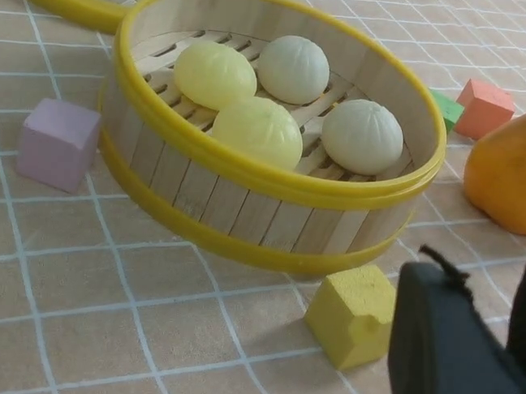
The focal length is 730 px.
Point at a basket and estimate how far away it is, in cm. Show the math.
Location: (308, 221)
Endpoints: (114, 61), (416, 201)
Apparent size = √((416 − 114)² + (201 − 61)²) = 333 px
Real size ≈ 19.1 cm
Distance = focal length × real size ÷ apparent size = 730 × 19.1 ÷ 333 = 41.9 cm
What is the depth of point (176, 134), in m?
0.388
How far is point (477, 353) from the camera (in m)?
0.090
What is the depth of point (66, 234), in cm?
38.9
